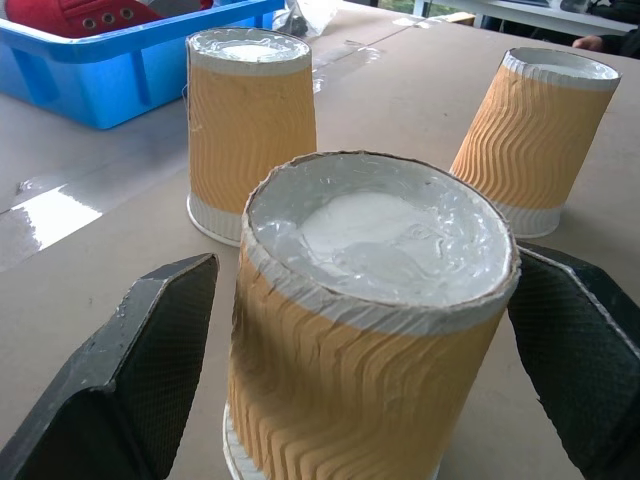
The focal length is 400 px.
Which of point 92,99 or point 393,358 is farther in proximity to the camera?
point 92,99

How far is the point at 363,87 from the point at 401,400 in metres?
0.36

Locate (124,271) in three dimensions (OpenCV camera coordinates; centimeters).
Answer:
(-8.7, 1.3, 17.3)

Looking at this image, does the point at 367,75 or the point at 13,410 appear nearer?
the point at 13,410

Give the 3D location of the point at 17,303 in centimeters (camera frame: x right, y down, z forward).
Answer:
(-12.2, 2.5, 15.6)

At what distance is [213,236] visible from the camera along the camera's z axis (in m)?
0.19

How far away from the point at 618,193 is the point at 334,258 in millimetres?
275

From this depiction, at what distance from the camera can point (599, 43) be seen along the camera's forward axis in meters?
0.85

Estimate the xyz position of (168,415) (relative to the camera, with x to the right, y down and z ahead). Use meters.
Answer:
(-0.027, 0.031, 0.070)

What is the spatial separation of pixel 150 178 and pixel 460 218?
0.654 ft

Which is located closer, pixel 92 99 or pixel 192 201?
pixel 192 201

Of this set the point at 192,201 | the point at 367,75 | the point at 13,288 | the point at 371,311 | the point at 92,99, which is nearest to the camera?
the point at 371,311

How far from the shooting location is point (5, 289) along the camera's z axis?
16.1 centimetres

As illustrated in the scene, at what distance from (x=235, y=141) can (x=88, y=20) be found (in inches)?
8.41

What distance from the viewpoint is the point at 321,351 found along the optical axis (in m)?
0.07

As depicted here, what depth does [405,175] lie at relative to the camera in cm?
9.7

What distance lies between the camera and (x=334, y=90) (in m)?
0.37

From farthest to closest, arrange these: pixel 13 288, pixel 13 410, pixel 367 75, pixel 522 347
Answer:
pixel 367 75
pixel 13 288
pixel 13 410
pixel 522 347

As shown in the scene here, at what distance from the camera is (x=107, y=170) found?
0.23 meters

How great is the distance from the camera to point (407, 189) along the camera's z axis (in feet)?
0.31

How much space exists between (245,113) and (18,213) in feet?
0.45

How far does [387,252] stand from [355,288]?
0.01 metres

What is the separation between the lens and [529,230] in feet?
0.71
